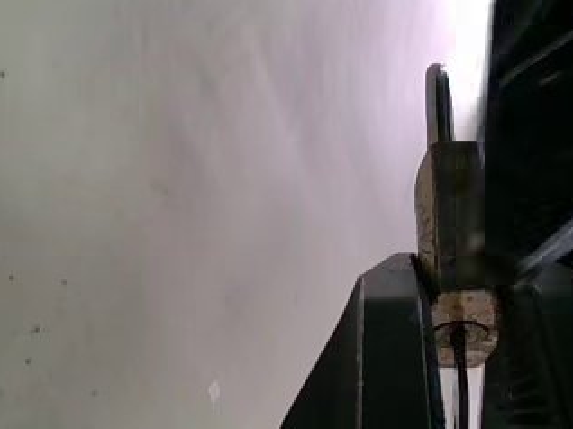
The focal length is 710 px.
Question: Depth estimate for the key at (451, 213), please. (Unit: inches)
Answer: 3.5 inches

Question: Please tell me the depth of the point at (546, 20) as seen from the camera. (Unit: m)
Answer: 0.083 meters

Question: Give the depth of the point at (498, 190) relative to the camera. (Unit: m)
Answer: 0.084 meters

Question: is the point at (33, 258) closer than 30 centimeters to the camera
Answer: yes

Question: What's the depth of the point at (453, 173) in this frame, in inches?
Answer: 3.5 inches

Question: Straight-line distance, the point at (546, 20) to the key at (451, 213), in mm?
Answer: 26 millimeters

